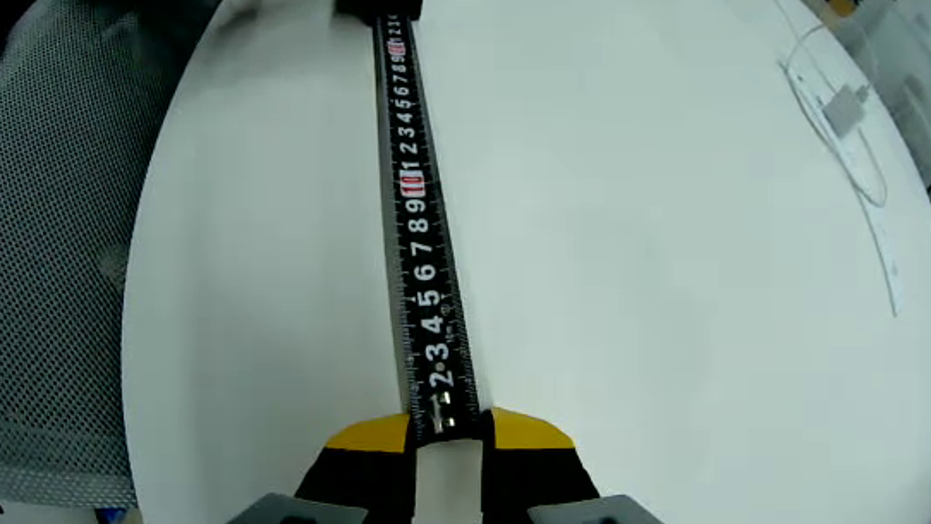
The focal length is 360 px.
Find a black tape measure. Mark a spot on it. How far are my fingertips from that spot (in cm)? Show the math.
Where the fingertips would meet: pixel (460, 395), depth ≈ 12.5 cm
Black tape measure: pixel (442, 401), depth ≈ 10.7 cm
Forward = object depth - fingertip depth = 10.7 - 12.5 = -1.8 cm
Right of the fingertips ≈ -0.6 cm
Down from the fingertips ≈ -0.7 cm
Total distance = sqrt(forward^2 + right^2 + down^2) = sqrt((-1.8)^2 + (-0.6)^2 + (-0.7)^2) = 2.0 cm
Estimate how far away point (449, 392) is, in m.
0.109
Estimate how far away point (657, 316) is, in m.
0.137
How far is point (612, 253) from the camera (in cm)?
14.9
